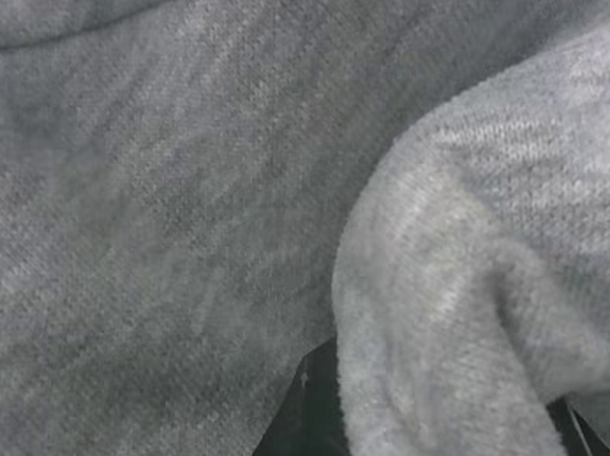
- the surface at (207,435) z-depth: 0.079 m
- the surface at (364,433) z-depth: 0.063 m
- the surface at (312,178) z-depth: 0.087 m
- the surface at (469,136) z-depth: 0.073 m
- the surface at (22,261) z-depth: 0.075 m
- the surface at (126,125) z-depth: 0.084 m
